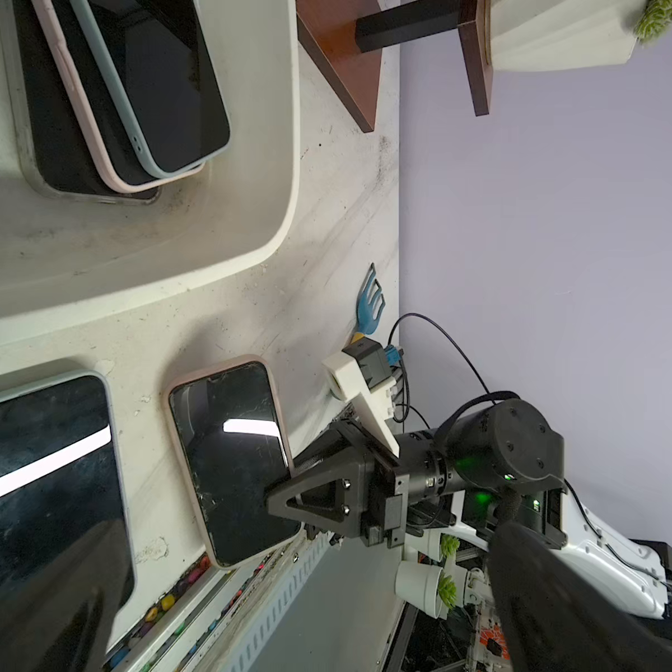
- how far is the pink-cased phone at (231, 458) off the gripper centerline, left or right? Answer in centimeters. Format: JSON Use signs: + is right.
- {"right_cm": -6.1}
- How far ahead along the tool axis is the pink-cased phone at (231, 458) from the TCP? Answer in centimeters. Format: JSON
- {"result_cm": 14.8}
